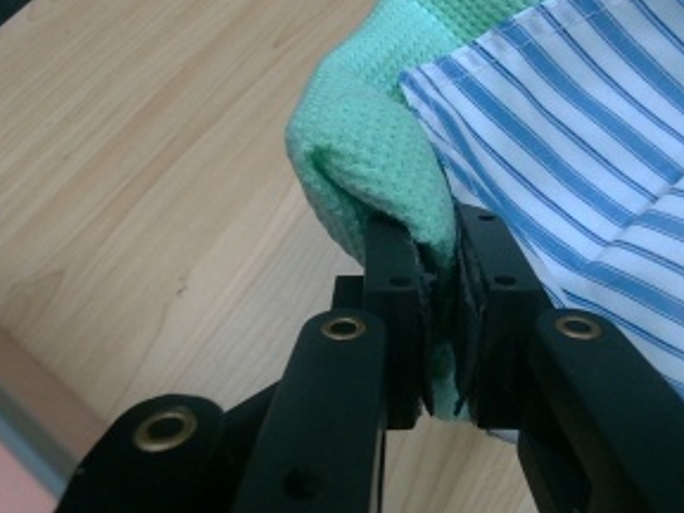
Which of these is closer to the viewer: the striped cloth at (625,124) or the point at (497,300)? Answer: the point at (497,300)
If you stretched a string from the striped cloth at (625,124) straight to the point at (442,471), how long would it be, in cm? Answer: 15.2 centimetres
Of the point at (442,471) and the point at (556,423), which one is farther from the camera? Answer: the point at (442,471)
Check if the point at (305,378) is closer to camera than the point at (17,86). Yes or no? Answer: yes
